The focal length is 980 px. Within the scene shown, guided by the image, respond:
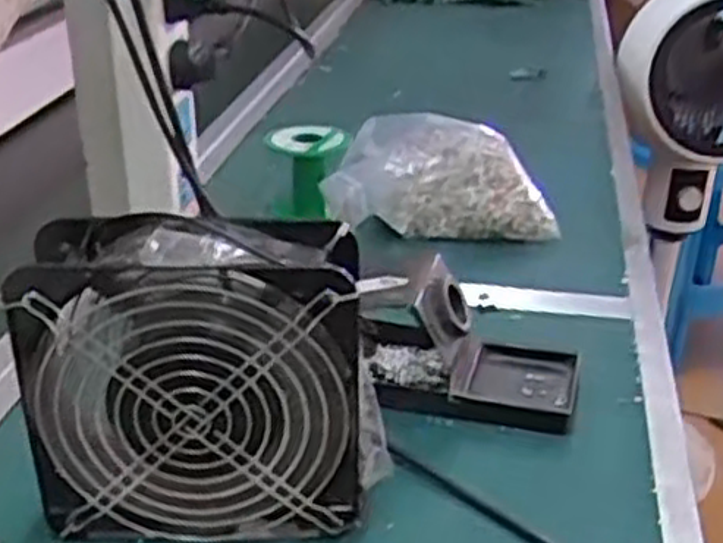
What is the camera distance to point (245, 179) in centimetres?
81.9

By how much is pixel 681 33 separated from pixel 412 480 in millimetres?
1034

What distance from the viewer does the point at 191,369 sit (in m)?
0.433

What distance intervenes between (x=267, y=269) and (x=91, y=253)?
9.4 centimetres

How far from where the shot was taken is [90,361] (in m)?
0.431

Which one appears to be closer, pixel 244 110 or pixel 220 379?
pixel 220 379

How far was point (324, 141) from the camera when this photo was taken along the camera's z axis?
2.571 ft

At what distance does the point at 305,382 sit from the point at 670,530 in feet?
0.654

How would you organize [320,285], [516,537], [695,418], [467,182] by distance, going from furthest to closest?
1. [695,418]
2. [467,182]
3. [516,537]
4. [320,285]

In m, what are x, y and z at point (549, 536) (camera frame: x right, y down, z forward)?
(0.092, 0.129, 0.476)

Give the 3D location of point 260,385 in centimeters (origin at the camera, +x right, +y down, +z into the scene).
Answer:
(-4.5, 5.0, 43.9)

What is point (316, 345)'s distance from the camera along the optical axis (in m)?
0.431

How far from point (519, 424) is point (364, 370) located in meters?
0.107

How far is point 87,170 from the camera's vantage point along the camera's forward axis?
666mm

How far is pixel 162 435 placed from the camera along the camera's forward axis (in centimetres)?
45.0

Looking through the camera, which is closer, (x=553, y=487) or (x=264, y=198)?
(x=553, y=487)

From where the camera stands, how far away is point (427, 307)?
0.559m

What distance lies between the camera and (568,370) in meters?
0.600

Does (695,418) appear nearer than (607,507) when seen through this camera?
No

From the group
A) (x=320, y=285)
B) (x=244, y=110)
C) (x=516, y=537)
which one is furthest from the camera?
(x=244, y=110)

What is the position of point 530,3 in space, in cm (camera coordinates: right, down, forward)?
(29.5, -46.7, 170.9)

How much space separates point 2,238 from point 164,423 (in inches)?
12.09

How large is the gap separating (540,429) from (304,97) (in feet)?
2.679
